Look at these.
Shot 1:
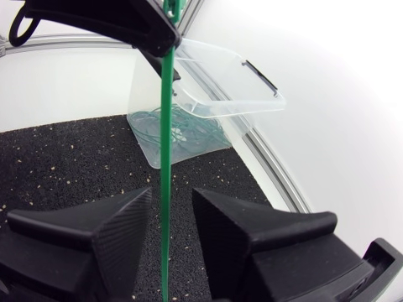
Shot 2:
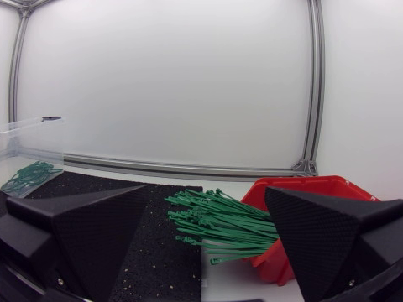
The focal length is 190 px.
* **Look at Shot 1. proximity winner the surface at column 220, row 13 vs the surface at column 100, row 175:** surface at column 100, row 175
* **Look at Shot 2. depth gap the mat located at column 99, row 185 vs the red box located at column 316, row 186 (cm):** 15.9
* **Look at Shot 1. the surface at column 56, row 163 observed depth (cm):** 23.5
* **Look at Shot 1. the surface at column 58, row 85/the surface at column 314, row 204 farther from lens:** surface at column 314, row 204
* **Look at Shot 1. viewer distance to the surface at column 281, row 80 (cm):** 47.0
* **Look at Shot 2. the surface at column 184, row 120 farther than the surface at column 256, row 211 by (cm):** 30.2
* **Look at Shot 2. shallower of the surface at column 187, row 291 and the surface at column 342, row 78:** surface at column 187, row 291
